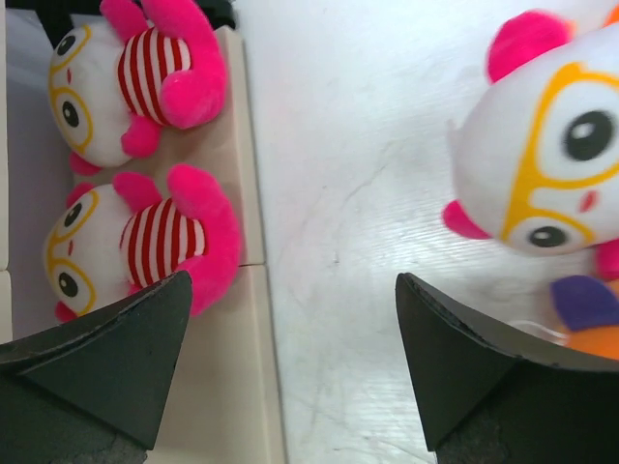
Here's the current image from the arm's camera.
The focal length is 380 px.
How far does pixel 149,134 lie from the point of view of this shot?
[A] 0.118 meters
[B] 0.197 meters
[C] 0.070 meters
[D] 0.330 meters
[D] 0.330 meters
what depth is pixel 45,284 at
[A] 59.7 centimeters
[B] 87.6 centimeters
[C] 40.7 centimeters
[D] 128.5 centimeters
[C] 40.7 centimeters
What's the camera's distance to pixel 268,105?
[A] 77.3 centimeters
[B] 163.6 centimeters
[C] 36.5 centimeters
[C] 36.5 centimeters
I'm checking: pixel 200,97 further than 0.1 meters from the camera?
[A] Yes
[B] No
[A] Yes
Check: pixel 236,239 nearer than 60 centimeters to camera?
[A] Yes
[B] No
[A] Yes
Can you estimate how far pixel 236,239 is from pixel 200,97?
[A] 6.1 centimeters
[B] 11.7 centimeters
[B] 11.7 centimeters
